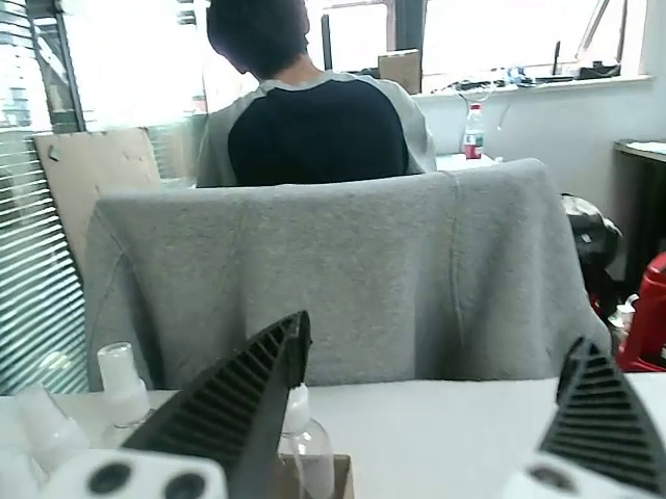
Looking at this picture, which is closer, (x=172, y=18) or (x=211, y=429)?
(x=211, y=429)

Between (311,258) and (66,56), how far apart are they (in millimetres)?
1241

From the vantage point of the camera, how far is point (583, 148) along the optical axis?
2.286 meters

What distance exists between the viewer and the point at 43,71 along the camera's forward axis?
1.205 m

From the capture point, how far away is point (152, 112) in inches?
70.03

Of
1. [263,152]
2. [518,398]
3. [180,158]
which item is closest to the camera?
[518,398]

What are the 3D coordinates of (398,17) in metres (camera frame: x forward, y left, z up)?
(2.349, -0.281, 1.162)

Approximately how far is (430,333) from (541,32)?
2.248m

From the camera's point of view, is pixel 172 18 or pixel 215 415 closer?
pixel 215 415

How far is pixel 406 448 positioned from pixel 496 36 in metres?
2.356

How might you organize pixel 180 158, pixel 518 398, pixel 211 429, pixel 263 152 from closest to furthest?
pixel 211 429 < pixel 518 398 < pixel 263 152 < pixel 180 158

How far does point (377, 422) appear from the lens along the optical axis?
415mm

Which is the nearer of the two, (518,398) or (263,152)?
(518,398)

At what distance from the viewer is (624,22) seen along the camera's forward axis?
7.152 feet

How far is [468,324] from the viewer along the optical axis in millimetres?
513

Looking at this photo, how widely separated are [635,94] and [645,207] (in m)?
0.534

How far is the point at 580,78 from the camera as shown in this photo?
7.541 ft

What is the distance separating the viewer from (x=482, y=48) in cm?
230.9

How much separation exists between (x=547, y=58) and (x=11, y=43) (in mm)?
2192

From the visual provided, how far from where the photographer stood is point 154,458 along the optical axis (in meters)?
0.076

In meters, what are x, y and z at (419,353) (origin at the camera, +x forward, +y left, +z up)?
(0.517, -0.086, -0.115)

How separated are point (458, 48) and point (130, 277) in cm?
224.4

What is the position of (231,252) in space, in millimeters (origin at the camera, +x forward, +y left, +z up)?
(445, 105, -2)
